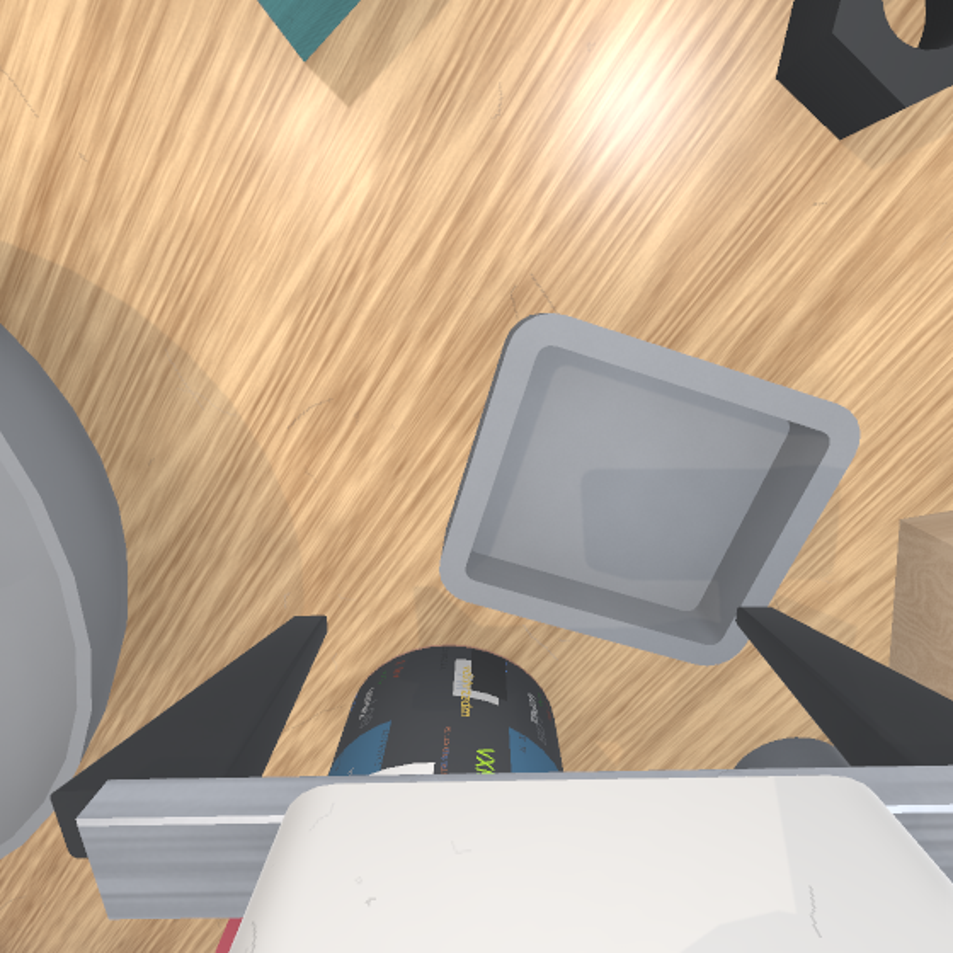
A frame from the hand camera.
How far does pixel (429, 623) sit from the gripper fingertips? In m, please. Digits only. 0.070
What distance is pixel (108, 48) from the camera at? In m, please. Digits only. 0.117
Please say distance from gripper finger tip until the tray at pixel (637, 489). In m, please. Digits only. 0.062
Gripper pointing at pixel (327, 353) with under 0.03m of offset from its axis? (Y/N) N
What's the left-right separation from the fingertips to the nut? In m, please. 0.066 right
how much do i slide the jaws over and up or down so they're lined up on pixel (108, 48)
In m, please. 0.100 left and 0.125 up
